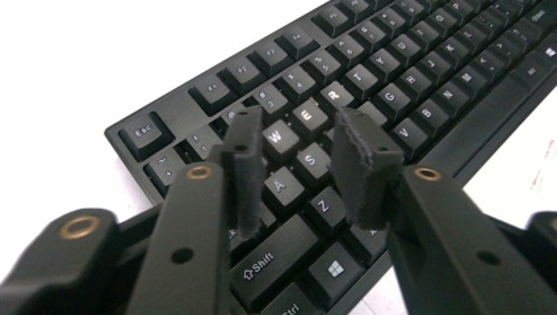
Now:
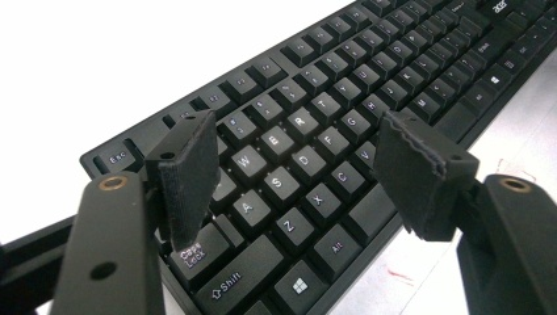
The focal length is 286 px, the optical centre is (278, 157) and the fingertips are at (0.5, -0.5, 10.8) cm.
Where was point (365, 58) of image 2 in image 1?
[404, 28]
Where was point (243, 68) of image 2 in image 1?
[272, 38]
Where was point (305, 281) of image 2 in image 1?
[341, 264]
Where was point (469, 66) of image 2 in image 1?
[521, 36]
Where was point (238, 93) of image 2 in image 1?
[267, 65]
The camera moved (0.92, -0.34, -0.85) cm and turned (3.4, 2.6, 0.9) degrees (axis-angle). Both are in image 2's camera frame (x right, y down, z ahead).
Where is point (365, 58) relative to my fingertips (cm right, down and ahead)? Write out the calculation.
Same point in image 1: (404, 28)
Lens distortion: small
With the camera's turn undone = (404, 28) rotated by (-3.4, -2.6, -0.9) degrees = (384, 48)
Parallax in x = 384 - 365 = 19 px
Pixels from centre = 384 - 278 = 106 px
Depth = (focal length * move right - pixels from centre * move ahead) / parallax = (286 * 0.92 - 106 * (-0.85)) / 19 = (263.12 - (-90.1)) / 19 = 353.22 / 19 = 18.6 cm
Right of the camera = (x - centre x) * depth / focal length = (365 - 278) * 18.6 / 286 = 5.7 cm
Down from the camera = (y - centre y) * depth / focal length = (58 - 157) * 18.6 / 286 = -6.4 cm
Offset = (right, down, depth) - fingertips = (5.7, -6.4, 18.6) - (0.5, -0.5, 10.8) = (5.2, -5.9, 7.8) cm
Would the fingertips close on that exact spot? no
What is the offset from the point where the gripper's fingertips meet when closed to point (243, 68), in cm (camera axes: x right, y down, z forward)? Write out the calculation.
Same point in image 1: (272, 38)
Lens distortion: small
With the camera's turn undone = (272, 38) rotated by (-3.4, -2.6, -0.9) degrees = (258, 57)
Parallax in x = 258 - 243 = 15 px
Pixels from centre = 258 - 278 = -20 px
Depth = (focal length * move right - pixels from centre * move ahead) / parallax = (286 * 0.92 - (-20) * (-0.85)) / 15 = (263.12 - 17) / 15 = 246.12 / 15 = 16.4 cm
Right of the camera = (x - centre x) * depth / focal length = (243 - 278) * 16.4 / 286 = -2.0 cm
Down from the camera = (y - centre y) * depth / focal length = (68 - 157) * 16.4 / 286 = -5.1 cm
Offset = (right, down, depth) - fingertips = (-2.0, -5.1, 16.4) - (0.5, -0.5, 10.8) = (-2.5, -4.6, 5.6) cm
Would the fingertips close on that exact spot? no
